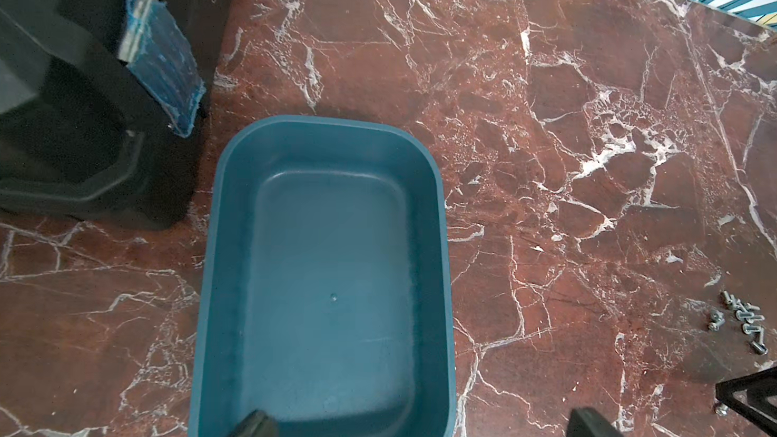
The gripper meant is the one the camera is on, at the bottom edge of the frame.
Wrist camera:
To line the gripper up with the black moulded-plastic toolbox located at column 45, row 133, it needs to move 6 inches to the left.
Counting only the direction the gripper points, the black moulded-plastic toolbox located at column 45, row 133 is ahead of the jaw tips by 3 inches.
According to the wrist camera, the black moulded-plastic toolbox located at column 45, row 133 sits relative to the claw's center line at 2 inches up.
